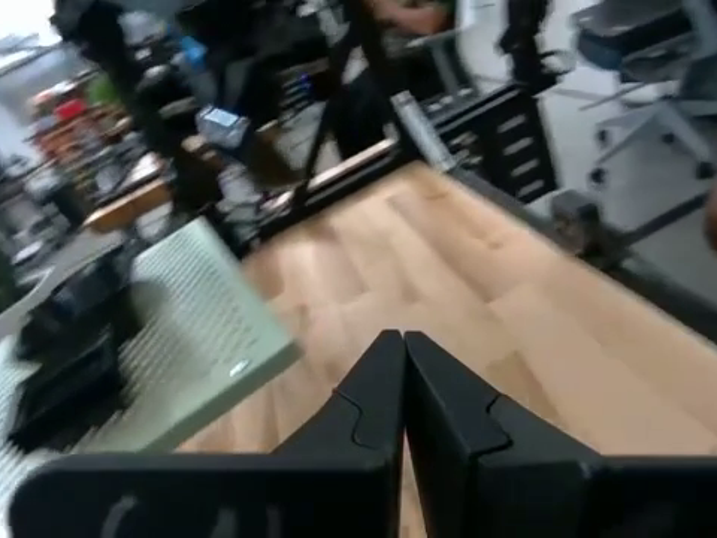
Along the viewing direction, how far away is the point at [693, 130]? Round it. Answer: 2.15 metres
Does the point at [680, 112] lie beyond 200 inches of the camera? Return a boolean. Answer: false
